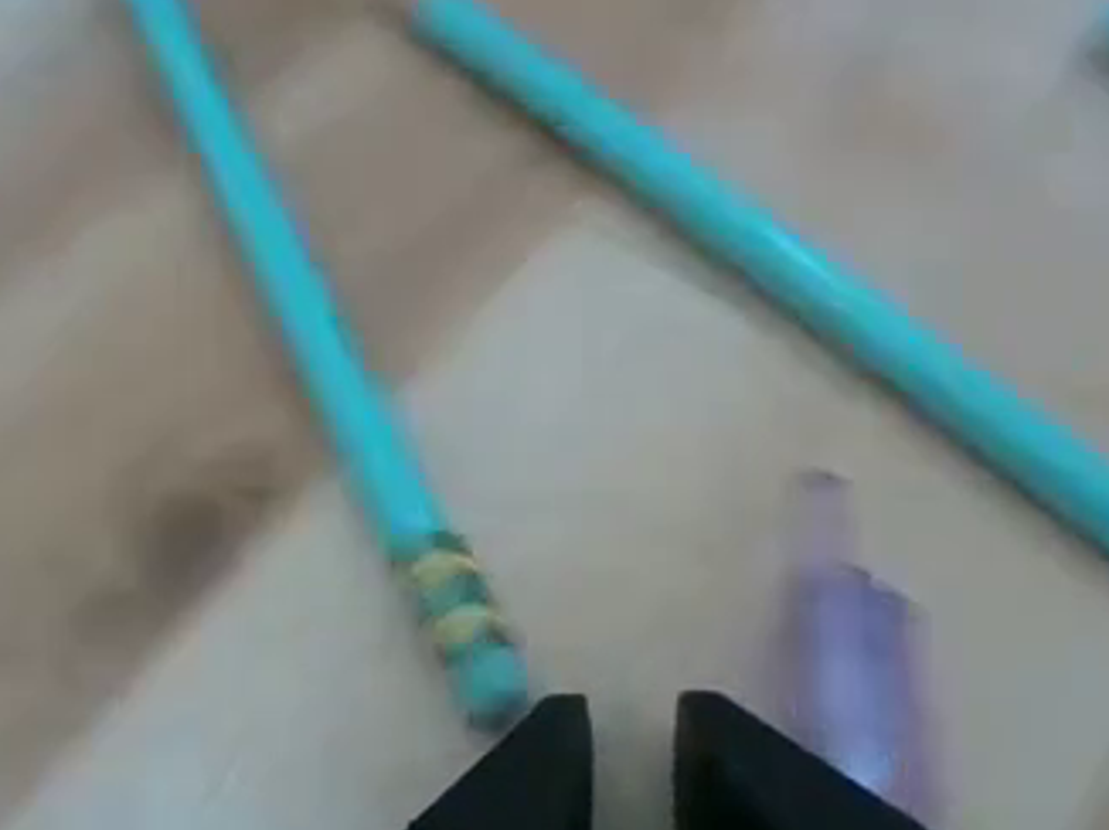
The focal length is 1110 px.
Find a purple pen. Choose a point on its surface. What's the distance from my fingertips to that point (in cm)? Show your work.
Where the fingertips would meet: at (636, 751), depth: about 11.0 cm
Purple pen: at (855, 716), depth: about 11.0 cm
Forward = object depth - fingertip depth = 11.0 - 11.0 = 0.0 cm
Right of the fingertips: about 2.2 cm
Down from the fingertips: about -0.3 cm
Distance = sqrt(forward^2 + right^2 + down^2) = sqrt(0.0^2 + 2.2^2 + (-0.3)^2) = 2.2 cm
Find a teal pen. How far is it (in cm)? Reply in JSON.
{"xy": [454, 603], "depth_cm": 11.3}
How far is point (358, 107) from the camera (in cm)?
14.8
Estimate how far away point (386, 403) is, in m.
0.128
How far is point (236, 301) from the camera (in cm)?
13.4
